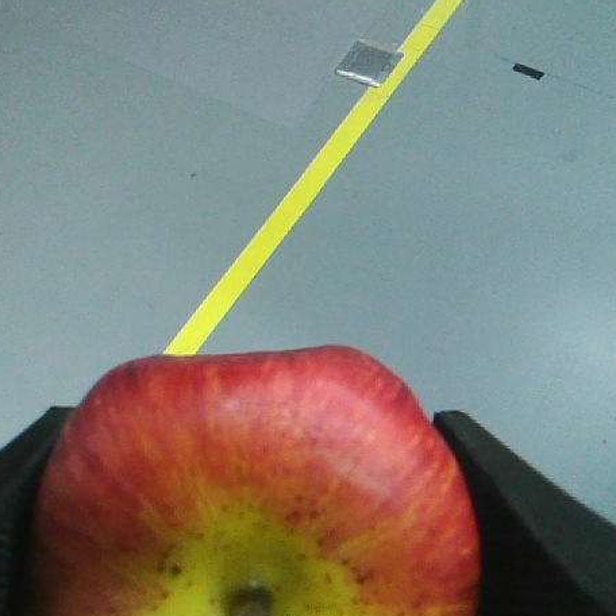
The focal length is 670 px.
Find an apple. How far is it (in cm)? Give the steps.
Location: (278, 493)
Endpoints: (39, 491), (466, 491)
Apparent size = 466 − 39 = 427 px
Real size ≈ 6.1 cm
Distance from the camera = focal length × real size / apparent size = 670 × 6.1 / 427 = 9.6 cm
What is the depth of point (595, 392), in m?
1.120
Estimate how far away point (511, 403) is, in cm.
113.2
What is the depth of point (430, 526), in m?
0.093
